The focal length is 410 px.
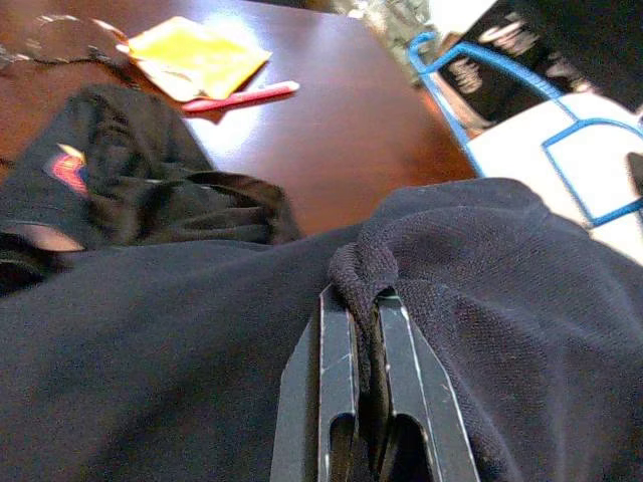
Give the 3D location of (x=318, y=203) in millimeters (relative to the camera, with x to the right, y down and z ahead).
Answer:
(-4, -32, 368)

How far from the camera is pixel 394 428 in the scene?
6.4cm

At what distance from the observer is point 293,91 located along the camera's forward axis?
46.9 centimetres

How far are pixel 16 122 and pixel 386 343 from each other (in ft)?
1.15

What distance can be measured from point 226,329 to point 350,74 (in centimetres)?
49.0

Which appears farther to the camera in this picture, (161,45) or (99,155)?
(161,45)

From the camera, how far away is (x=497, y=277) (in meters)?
0.12

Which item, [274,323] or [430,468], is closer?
[430,468]

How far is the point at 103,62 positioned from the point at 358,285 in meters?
0.40

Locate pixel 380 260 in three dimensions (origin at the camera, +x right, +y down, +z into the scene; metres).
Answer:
(0.013, 0.005, 0.098)

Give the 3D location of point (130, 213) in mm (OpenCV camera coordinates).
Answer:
(-118, -16, 249)

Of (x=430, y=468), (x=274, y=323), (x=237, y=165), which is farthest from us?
(x=237, y=165)

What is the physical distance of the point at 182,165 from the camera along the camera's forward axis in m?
0.31

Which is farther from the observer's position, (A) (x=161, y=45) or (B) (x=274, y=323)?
(A) (x=161, y=45)

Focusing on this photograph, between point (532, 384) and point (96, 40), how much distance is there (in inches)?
18.09

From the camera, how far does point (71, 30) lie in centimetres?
39.1

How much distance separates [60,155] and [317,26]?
441 mm

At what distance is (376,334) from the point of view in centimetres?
7.9

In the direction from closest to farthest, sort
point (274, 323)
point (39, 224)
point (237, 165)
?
point (274, 323) → point (39, 224) → point (237, 165)

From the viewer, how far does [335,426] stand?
6.3cm

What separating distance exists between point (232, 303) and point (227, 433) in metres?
0.03

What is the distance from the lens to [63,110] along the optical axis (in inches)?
11.87

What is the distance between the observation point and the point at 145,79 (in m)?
0.38
